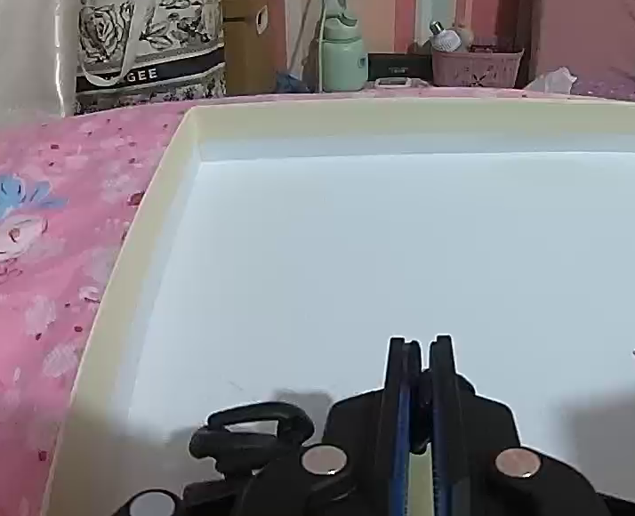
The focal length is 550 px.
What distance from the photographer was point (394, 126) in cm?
28.6

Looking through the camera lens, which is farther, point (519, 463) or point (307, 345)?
point (307, 345)

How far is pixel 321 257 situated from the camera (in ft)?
0.773

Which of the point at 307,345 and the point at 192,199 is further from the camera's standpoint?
the point at 192,199

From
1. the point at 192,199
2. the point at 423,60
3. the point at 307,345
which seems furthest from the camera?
the point at 423,60

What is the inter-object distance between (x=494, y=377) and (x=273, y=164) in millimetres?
167

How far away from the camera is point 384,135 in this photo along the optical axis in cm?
28.8

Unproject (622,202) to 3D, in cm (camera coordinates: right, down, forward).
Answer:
(15.7, -2.8, 25.2)

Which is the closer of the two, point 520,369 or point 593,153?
point 520,369

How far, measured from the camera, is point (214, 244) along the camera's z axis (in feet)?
0.808

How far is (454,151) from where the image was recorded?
29.0 cm

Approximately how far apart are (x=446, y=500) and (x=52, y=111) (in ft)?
2.186

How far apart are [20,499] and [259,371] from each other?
9.8cm

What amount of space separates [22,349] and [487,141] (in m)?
0.253

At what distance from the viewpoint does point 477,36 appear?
3.700 ft

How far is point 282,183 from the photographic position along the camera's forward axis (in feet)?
0.916

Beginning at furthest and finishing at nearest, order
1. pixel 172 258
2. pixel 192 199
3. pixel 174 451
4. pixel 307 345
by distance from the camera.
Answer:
1. pixel 192 199
2. pixel 172 258
3. pixel 307 345
4. pixel 174 451

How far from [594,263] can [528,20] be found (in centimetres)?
99.3

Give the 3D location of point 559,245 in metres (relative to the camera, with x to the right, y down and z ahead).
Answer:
(0.108, -0.005, 0.230)

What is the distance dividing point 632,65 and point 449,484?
47.65 inches

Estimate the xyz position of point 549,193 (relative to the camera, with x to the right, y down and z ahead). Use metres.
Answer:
(0.117, -0.032, 0.260)

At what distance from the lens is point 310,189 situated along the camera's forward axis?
0.273 m

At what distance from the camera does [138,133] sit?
1.088 ft
